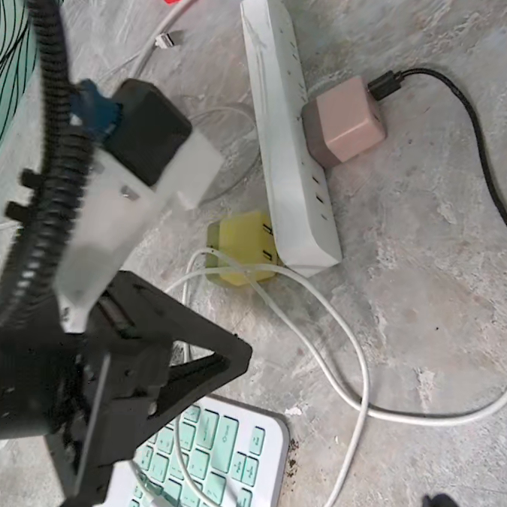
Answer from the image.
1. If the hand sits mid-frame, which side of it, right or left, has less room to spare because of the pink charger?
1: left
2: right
2
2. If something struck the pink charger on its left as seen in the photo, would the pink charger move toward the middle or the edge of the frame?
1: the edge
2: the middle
1
